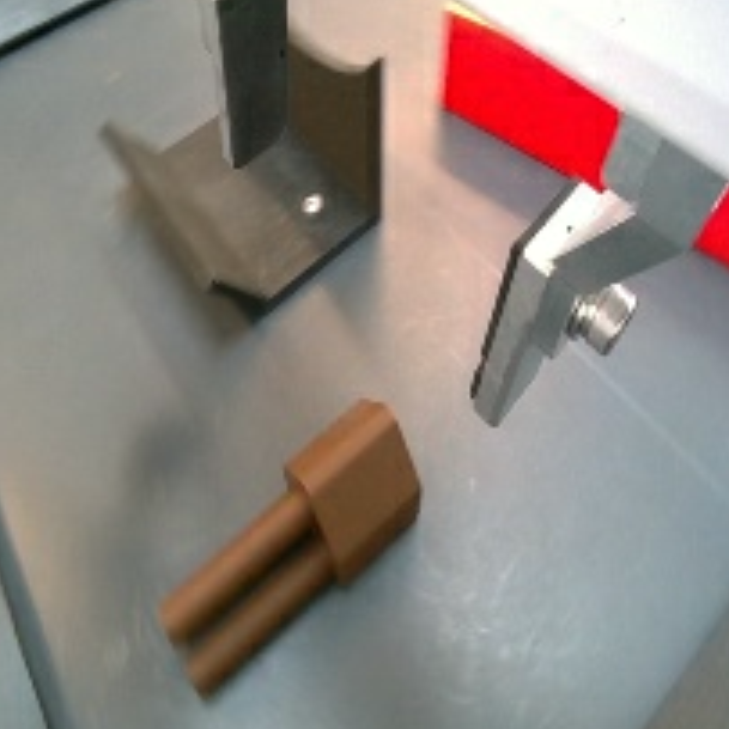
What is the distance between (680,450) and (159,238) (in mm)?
273

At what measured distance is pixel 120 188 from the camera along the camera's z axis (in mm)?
332

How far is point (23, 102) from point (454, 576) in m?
0.37

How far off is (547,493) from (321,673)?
0.11m

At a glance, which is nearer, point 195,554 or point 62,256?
point 195,554

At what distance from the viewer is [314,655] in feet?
0.70

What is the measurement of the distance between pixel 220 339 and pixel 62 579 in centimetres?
10.8

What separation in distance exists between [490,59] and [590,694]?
0.811 ft

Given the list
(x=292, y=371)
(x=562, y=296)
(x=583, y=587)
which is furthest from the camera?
(x=292, y=371)

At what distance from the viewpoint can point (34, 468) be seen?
248 mm

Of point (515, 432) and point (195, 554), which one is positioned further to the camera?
point (515, 432)

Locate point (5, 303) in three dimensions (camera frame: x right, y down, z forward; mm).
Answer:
(-196, -25, 292)

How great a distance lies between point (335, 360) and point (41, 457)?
14.2 cm

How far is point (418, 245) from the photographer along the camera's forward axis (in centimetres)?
30.7

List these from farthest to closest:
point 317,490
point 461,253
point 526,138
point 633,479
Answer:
point 526,138 > point 461,253 > point 633,479 > point 317,490

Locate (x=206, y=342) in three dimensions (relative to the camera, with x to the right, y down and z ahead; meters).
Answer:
(-0.080, -0.008, 0.279)

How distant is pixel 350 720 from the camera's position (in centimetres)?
20.2

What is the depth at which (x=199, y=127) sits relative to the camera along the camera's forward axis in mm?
358

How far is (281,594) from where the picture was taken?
0.679 feet

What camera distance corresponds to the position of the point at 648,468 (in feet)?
0.81

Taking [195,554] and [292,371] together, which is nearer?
[195,554]

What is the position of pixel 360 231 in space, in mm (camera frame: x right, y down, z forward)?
(-2, -55, 309)

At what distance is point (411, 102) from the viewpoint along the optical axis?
1.198 feet
